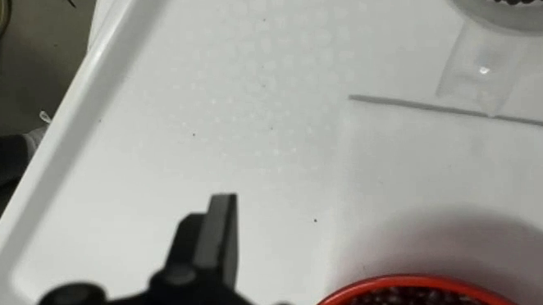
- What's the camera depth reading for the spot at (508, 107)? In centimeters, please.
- 33.0cm
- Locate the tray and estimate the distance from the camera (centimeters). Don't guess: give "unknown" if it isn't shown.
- (171, 157), 41.4cm
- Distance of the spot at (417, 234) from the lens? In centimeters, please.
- 36.5cm
